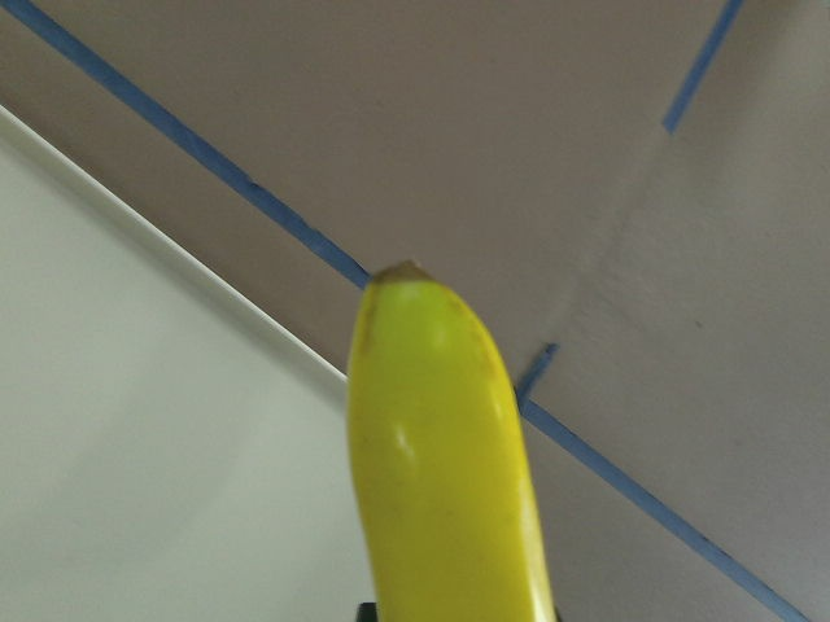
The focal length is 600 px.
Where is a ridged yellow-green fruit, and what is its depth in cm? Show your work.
Location: (436, 446)
Opposite edges: (352, 466), (520, 434)
Size in pixels = √((520 − 352)² + (466 − 434)²) = 171 px
Real size ≈ 3.4 cm
Depth = focal length × real size / size in pixels = 600 × 3.4 / 171 = 11.9 cm
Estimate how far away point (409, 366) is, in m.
0.12
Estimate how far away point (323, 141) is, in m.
0.30
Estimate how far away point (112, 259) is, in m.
0.25
